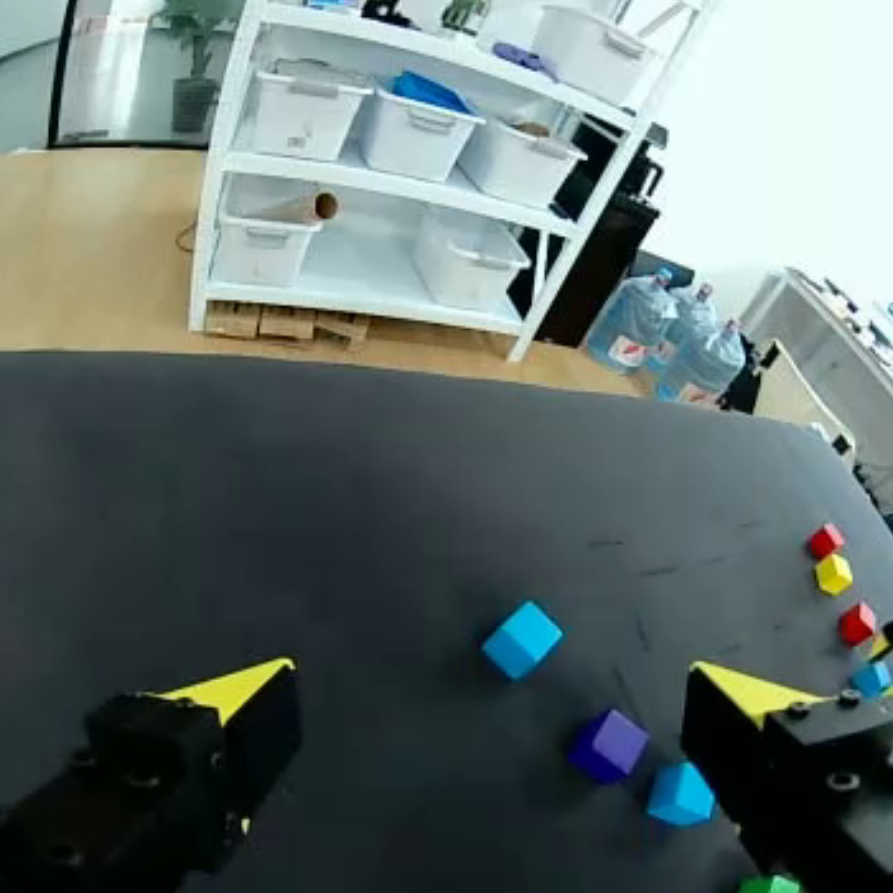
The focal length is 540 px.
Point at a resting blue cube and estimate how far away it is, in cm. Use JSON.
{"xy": [530, 634], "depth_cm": 29.5}
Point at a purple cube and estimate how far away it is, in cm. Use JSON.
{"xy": [609, 744], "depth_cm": 26.5}
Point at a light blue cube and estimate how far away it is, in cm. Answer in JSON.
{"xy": [683, 800], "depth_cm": 25.2}
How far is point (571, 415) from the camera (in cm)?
51.1
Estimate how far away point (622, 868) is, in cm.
24.0
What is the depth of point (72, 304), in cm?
122.0
